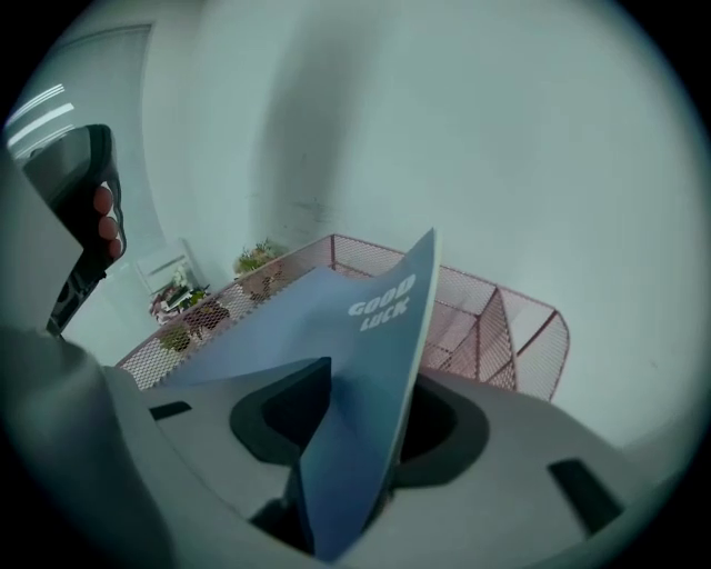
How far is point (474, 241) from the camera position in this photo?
21.5 cm

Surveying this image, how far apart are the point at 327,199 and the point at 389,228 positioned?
5.32 inches

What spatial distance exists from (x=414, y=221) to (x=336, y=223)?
15.0 centimetres

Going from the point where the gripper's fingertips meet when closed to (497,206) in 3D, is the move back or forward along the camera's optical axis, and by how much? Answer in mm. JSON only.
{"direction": "forward", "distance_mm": 71}

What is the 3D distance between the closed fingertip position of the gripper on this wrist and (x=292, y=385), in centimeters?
4.8

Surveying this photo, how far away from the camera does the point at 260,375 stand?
0.066 meters

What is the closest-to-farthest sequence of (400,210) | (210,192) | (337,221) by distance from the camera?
(400,210), (337,221), (210,192)

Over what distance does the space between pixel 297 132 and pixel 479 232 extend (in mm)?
373

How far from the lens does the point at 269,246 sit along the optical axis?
43.9 centimetres

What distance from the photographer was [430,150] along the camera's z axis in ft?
0.608

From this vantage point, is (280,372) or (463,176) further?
(463,176)

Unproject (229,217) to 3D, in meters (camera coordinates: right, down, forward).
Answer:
(-0.447, -0.230, 0.490)

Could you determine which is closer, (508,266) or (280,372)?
(280,372)

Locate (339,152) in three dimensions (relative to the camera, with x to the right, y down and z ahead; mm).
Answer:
(-28, -222, 246)

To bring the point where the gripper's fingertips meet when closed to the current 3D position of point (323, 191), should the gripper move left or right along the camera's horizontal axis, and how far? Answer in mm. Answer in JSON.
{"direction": "left", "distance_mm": 55}

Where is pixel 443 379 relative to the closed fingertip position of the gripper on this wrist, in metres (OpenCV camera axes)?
(0.047, -0.008, -0.041)

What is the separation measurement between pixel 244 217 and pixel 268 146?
23.4 cm

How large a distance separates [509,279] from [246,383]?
0.326 m

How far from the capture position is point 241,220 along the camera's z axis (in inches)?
18.16

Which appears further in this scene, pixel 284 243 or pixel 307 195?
pixel 284 243

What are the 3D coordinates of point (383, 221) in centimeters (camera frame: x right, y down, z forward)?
(4.7, -10.2, 27.1)

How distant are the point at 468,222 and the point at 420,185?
0.088 m

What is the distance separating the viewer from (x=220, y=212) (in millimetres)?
510

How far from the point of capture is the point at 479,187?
17.8cm

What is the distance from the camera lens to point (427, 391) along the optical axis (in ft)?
0.203

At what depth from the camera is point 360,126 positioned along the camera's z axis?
0.679 feet

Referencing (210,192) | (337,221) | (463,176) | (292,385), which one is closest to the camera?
(292,385)
